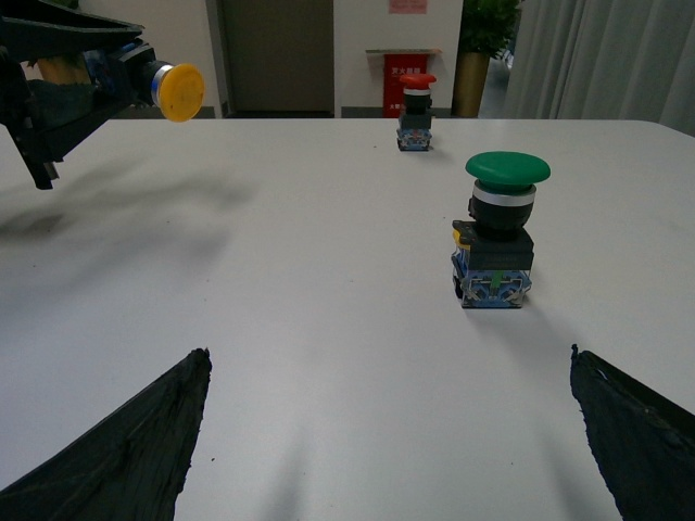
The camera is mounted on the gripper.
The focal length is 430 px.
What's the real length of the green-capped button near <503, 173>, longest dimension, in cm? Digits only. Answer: 3.8
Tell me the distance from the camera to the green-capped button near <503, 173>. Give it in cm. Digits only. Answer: 19.6
